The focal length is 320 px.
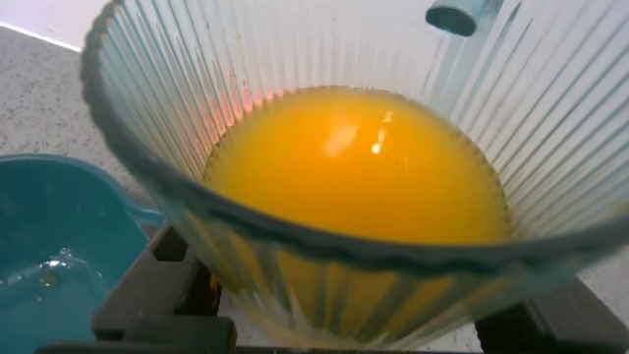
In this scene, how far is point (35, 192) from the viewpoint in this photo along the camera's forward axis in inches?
8.16

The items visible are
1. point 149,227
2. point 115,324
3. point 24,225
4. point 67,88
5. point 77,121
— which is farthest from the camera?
point 67,88

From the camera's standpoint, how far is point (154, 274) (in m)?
0.073

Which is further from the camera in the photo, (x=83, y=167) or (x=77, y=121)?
(x=77, y=121)

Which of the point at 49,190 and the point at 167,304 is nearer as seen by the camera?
the point at 167,304

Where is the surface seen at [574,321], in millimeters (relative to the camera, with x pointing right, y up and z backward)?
(54, -29, -65)

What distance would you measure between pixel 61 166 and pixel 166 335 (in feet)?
0.643

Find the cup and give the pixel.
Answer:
(325, 265)

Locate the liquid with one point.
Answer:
[354,167]

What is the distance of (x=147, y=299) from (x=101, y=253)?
19.6 cm

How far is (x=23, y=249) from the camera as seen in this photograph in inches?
8.56

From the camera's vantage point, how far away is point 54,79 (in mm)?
362

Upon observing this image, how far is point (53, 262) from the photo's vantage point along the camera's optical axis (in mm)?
226

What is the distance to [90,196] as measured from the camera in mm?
207

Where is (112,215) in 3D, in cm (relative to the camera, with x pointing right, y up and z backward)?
(-13.0, -2.3, -20.6)

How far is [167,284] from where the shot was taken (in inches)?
2.82

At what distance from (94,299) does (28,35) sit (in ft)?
1.250

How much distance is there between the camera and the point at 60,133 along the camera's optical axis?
1.035 feet

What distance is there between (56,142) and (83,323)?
19.0 cm
